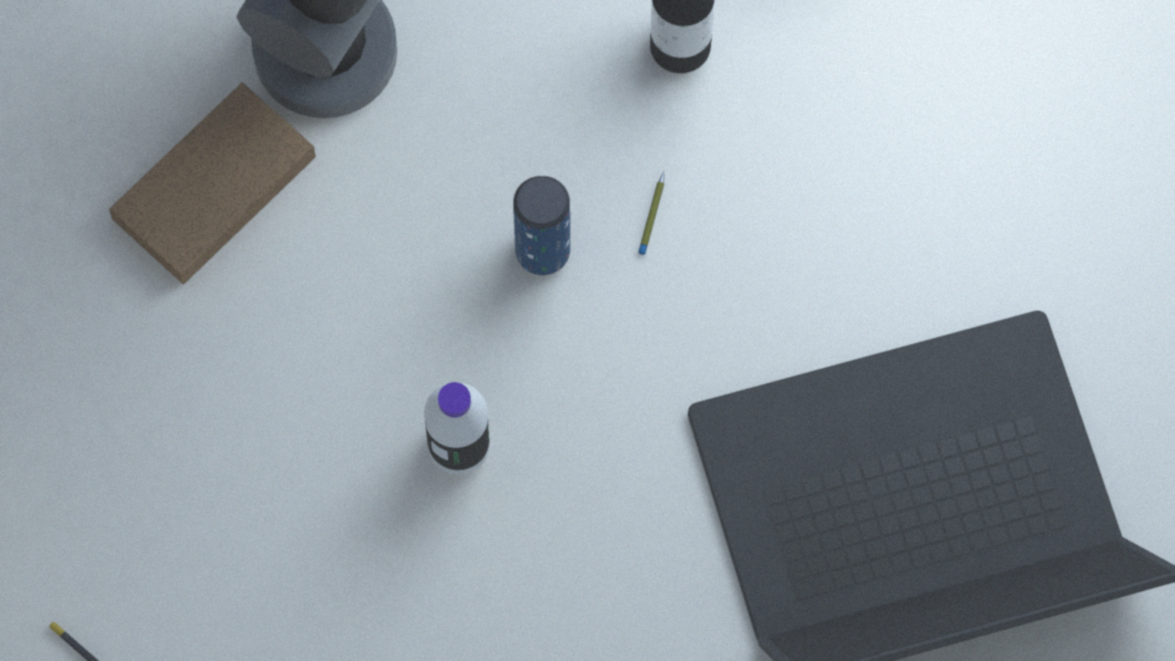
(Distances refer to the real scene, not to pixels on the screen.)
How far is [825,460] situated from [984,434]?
0.497 ft

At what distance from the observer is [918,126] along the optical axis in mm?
3865

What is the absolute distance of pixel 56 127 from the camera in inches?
152.12

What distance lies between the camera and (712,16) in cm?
380.3

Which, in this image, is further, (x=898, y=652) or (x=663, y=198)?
(x=663, y=198)

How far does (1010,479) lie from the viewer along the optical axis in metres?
3.736

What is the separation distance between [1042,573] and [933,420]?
0.649 feet

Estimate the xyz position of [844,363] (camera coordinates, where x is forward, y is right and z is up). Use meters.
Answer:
(3.774, 0.242, -0.031)

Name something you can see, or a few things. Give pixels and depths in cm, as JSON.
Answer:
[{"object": "pen", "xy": [652, 215], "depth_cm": 382.7}, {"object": "box", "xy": [212, 183], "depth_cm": 381.2}]

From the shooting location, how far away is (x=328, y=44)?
3.709 m

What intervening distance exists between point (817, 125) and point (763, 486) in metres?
0.373

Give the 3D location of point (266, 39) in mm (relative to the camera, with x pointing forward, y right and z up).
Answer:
(3757, -302, 274)

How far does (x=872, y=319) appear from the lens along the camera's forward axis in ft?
12.468

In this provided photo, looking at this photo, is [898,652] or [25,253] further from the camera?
[25,253]

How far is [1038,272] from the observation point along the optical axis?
3.816 meters

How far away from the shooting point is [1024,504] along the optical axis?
3727 mm

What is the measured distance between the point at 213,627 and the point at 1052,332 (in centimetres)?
83.8
